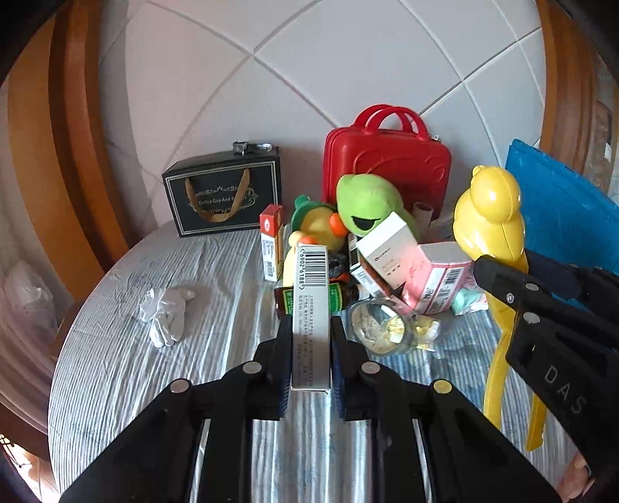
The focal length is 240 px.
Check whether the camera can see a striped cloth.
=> yes
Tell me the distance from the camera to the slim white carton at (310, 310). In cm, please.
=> 10.7
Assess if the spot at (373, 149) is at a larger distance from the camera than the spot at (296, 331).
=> yes
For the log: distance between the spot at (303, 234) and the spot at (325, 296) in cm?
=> 26.7
